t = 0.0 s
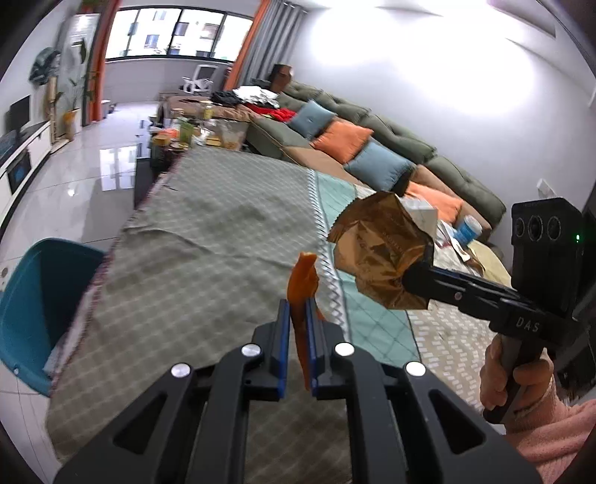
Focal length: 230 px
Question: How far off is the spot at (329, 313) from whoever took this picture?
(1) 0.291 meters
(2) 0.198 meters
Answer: (2)

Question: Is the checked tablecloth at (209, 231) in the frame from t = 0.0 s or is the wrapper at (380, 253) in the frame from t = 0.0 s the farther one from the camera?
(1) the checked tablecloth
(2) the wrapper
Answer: (1)

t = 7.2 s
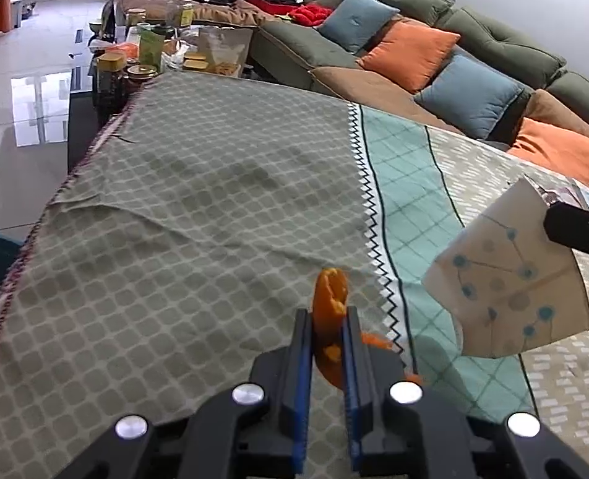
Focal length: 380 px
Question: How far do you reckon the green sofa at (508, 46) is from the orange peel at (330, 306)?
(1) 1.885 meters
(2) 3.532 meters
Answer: (1)

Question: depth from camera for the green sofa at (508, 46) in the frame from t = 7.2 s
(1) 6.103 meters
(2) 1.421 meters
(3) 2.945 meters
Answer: (2)

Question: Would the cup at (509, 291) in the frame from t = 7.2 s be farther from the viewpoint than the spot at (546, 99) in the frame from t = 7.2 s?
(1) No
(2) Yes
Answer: (1)

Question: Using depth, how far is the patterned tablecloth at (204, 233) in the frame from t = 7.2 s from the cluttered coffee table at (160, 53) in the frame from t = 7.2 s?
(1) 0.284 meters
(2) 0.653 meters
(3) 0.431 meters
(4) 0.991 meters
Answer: (4)

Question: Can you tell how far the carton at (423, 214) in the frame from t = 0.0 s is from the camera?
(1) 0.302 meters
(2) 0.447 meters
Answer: (1)

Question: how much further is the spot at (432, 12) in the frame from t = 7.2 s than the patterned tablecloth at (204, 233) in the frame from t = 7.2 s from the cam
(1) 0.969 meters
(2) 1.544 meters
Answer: (2)

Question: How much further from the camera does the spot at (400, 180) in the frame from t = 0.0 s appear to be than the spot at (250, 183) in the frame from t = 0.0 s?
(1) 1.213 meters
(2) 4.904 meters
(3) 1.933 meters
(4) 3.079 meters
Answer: (1)

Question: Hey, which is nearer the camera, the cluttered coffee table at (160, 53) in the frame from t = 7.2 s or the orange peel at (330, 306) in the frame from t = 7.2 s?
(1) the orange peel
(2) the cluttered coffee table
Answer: (1)

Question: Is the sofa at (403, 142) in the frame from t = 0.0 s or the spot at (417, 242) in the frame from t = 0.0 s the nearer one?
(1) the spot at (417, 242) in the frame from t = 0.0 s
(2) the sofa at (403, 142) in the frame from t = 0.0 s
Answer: (1)

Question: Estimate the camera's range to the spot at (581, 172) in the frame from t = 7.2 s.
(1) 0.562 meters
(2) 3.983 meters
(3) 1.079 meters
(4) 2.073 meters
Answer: (3)

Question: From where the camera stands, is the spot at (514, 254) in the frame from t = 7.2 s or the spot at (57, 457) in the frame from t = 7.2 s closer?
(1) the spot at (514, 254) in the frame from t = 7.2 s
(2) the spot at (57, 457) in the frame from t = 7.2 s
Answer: (2)

